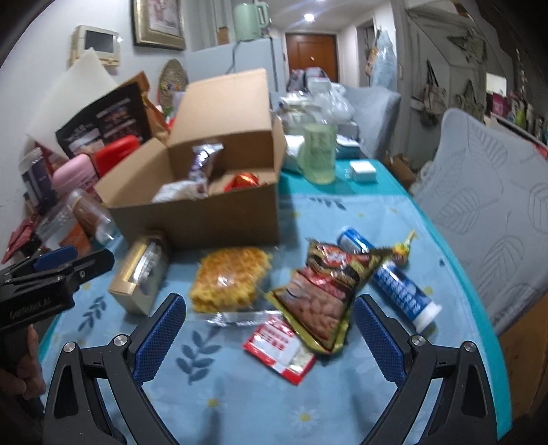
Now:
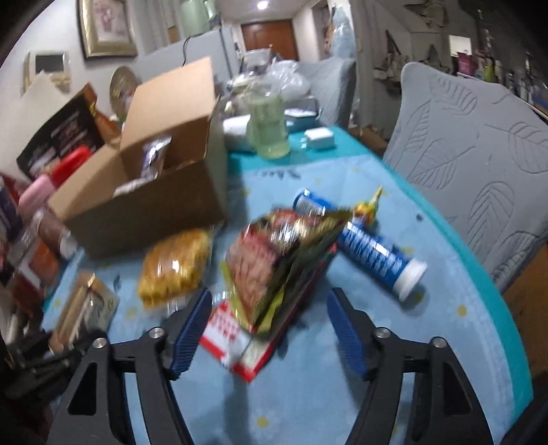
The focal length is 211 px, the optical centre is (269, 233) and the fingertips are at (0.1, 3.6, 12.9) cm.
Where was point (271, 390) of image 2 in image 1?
[314, 391]
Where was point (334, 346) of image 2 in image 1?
[368, 359]
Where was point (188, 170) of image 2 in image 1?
[253, 192]
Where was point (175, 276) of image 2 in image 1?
[234, 291]
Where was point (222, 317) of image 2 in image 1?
[270, 330]
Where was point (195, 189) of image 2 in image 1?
[256, 210]
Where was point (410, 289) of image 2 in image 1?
[425, 326]
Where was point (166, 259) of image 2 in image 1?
[227, 273]
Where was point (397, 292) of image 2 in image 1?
[415, 326]
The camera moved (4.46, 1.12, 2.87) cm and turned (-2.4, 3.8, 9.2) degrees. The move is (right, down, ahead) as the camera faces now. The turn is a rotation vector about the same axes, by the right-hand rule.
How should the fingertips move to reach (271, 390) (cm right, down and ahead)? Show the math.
In image 1: (314, 391)
Lens distortion: too large to triangulate
Depth ≈ 11.1 cm
Right of the camera ≈ 0.2 cm
Down from the camera ≈ 10.3 cm
Offset = (right, down, depth) - fingertips = (0.2, 10.3, 11.1) - (0.1, 3.6, 12.9) = (0.1, 6.7, -1.8) cm
Between the fingers? no
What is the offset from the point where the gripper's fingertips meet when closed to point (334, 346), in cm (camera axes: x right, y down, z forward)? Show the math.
In image 1: (368, 359)
Lens distortion: too large to triangulate
Depth ≈ 12.6 cm
Right of the camera ≈ 4.5 cm
Down from the camera ≈ 7.8 cm
Offset = (right, down, depth) - fingertips = (4.5, 7.8, 12.6) - (0.1, 3.6, 12.9) = (4.4, 4.2, -0.3) cm
Between the fingers? no
